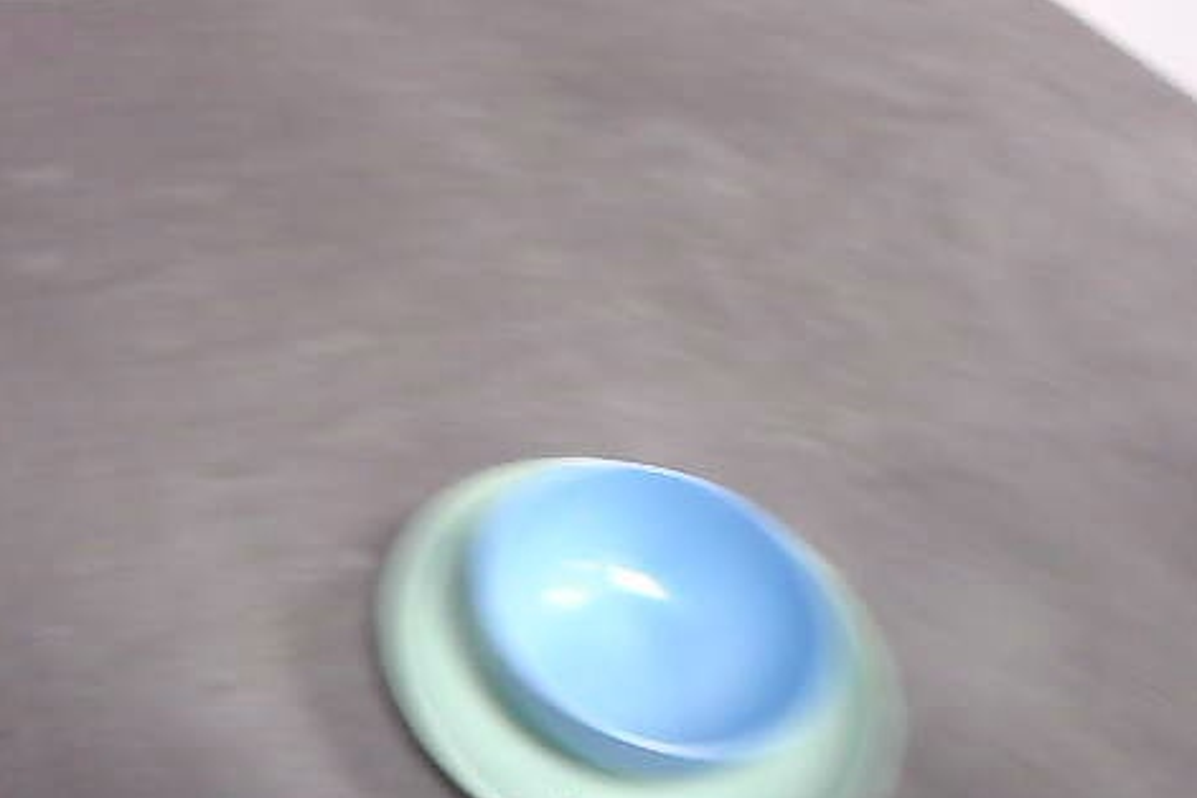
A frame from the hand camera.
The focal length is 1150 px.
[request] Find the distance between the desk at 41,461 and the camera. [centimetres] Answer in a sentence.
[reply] The desk at 41,461 sits 47.9 centimetres from the camera.
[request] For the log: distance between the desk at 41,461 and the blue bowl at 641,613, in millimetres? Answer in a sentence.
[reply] A straight line from the desk at 41,461 to the blue bowl at 641,613 would be 256 millimetres long.
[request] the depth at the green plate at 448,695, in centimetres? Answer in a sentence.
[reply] The distance between the lens and the green plate at 448,695 is 44.4 centimetres.
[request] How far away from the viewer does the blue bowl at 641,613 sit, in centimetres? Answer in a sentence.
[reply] From the viewpoint of this photo, the blue bowl at 641,613 is 48.2 centimetres away.
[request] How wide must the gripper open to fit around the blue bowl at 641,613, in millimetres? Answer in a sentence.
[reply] The width across the blue bowl at 641,613 works out to 144 millimetres.
